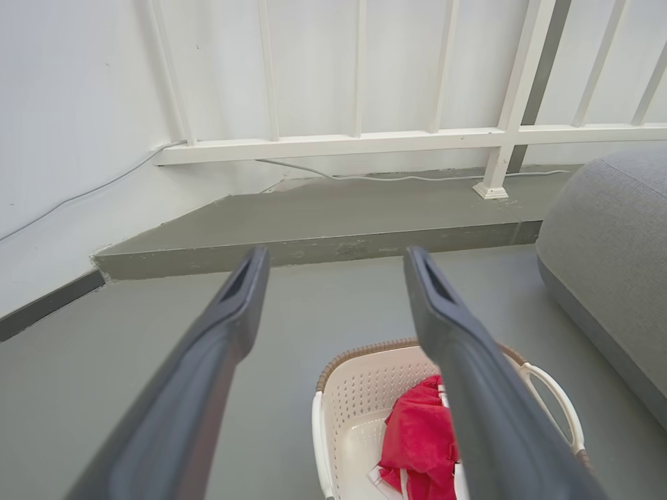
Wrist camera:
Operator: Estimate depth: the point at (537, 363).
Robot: Estimated at 618 millimeters.
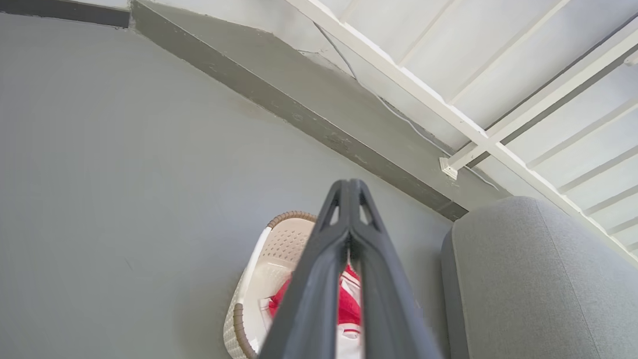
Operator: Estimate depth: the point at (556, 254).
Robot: Estimated at 508 millimeters.
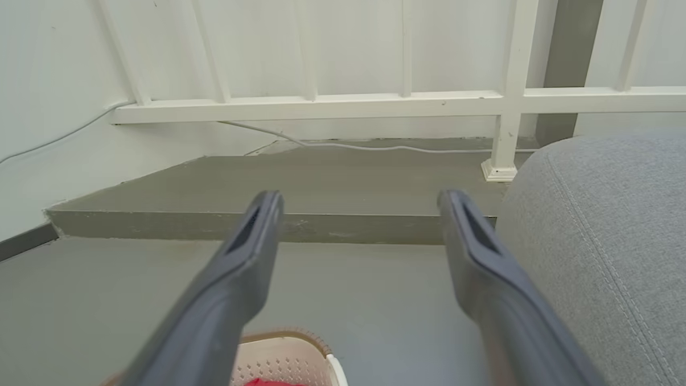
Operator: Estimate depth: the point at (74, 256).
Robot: Estimated at 878 millimeters.
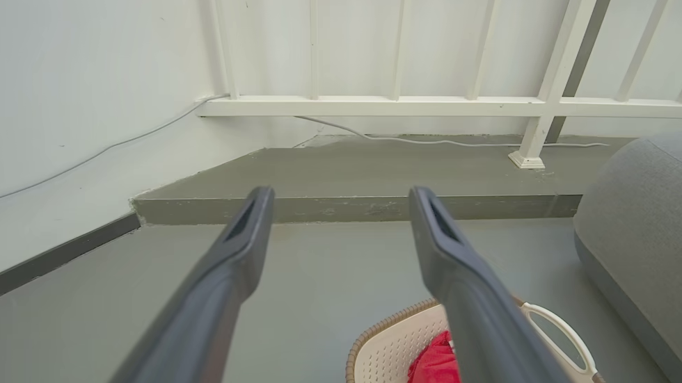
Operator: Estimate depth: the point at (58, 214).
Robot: Estimated at 667 millimeters.
